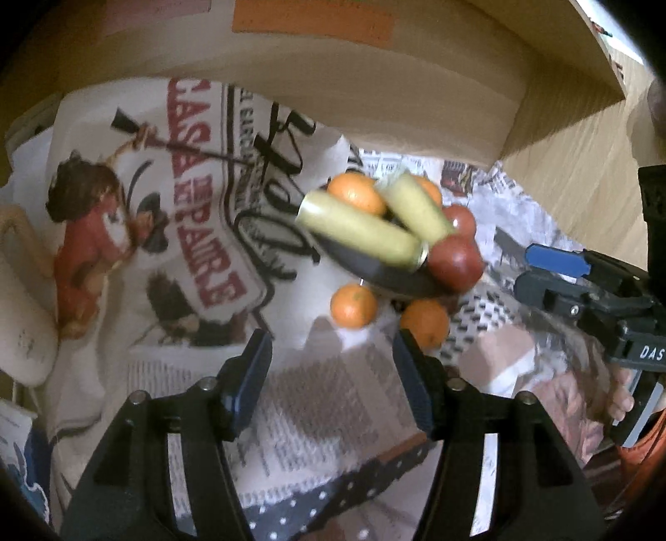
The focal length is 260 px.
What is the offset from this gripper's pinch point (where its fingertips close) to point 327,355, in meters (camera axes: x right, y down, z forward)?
(-0.003, 0.025, 0.038)

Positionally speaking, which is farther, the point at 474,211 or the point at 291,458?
the point at 474,211

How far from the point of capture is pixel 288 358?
162mm

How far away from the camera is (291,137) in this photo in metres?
0.242

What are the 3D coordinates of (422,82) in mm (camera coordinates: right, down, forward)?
(136, -281, 295)

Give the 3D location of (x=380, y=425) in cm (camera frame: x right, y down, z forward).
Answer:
(3.0, 9.7, 13.5)

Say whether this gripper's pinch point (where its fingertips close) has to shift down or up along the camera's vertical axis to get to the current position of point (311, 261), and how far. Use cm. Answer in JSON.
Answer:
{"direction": "up", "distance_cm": 4.0}

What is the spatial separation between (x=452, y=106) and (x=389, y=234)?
12.33 inches

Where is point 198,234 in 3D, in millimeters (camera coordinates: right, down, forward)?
(-130, -33, 223)

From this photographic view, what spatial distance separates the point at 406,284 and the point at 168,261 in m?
0.207

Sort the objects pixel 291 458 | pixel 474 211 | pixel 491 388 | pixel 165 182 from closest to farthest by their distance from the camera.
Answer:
pixel 291 458 → pixel 491 388 → pixel 165 182 → pixel 474 211

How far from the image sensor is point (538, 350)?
0.183m

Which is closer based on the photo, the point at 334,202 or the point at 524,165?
the point at 334,202

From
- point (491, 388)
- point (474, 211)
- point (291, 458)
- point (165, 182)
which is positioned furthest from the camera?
point (474, 211)

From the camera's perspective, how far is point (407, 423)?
0.451 ft

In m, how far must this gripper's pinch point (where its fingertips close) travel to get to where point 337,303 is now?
0.046

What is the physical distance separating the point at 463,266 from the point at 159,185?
269 millimetres

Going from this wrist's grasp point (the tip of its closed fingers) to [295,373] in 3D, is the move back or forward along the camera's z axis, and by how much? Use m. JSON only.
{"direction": "forward", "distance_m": 0.024}

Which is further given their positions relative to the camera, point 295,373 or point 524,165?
point 524,165

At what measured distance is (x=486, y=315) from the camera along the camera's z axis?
0.687ft

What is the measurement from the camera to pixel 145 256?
0.616 feet

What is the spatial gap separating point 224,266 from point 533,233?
19.80 inches

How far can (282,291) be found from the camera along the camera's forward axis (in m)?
0.198

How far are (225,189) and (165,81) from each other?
121 millimetres

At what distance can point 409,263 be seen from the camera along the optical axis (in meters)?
0.207

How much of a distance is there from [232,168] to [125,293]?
0.477 ft

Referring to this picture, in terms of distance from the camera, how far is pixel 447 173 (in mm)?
419
